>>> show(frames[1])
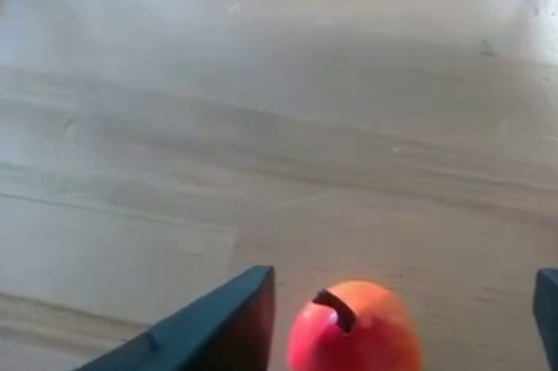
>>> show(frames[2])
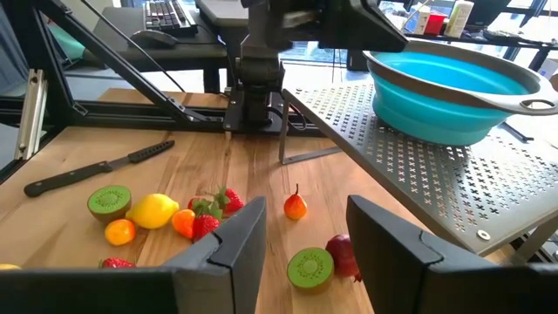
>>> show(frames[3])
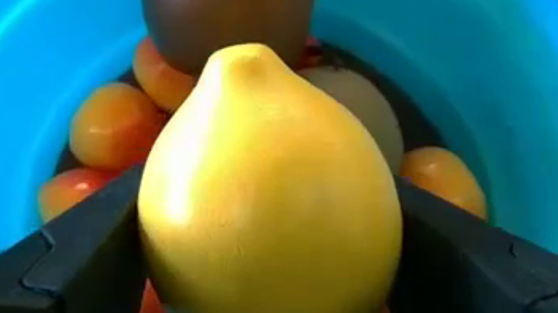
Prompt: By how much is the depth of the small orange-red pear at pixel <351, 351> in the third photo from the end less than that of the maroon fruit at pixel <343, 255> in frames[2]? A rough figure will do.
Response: 201 mm.

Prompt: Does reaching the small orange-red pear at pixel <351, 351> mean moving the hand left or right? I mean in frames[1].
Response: Left.

